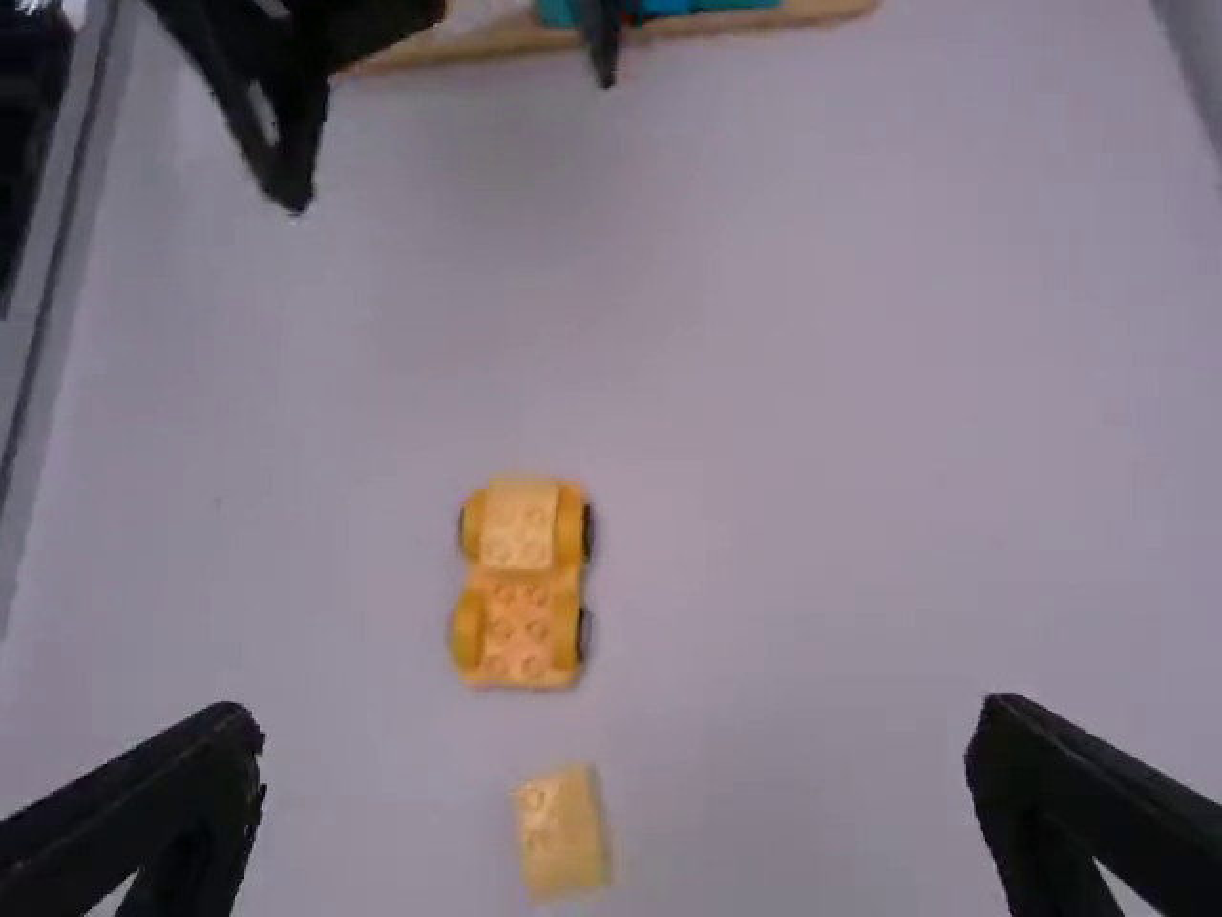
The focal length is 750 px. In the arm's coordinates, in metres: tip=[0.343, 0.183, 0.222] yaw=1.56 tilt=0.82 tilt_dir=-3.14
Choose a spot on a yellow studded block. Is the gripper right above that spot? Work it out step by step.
Yellow studded block: at (562, 831)
Going straight down, the gripper lands at: (634, 749)
Gap right in the picture ~ -0.031 m
Gap up in the picture ~ -0.032 m
Picture right, in the arm's axes = (cos(yaw), sin(yaw)) = (cos(1.56), sin(1.56)) = (0.011, 1.000)
Picture up, in the arm's axes = (-sin(yaw), cos(yaw)) = (-1.000, 0.011)
Move = gap right * picture right + gap up * picture up = -0.031 * (0.011, 1.000) + (-0.032) * (-1.000, 0.011) = (0.032, -0.031) m
New position = tip + move = (0.343, 0.183) + (0.032, -0.031) = (0.375, 0.152) m
Length of the move = sqrt(0.032**2 + (-0.031)**2) = 0.045 m
Lined up (within 0.02 m)? 0.045 >= 0.02, so no
